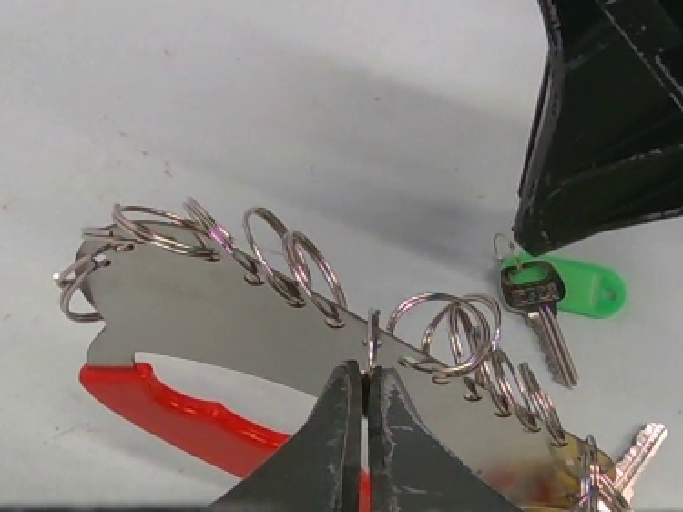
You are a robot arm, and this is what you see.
What distance separates the surface at (x=529, y=212) from the camera? (Unit: m) Digits only.
=> 0.238
Which is further into the scene, the surface at (x=638, y=199) or the surface at (x=332, y=507)?
=> surface at (x=638, y=199)
Distance of the surface at (x=168, y=421) from the lens? (Unit: m) Digits only.
=> 0.193
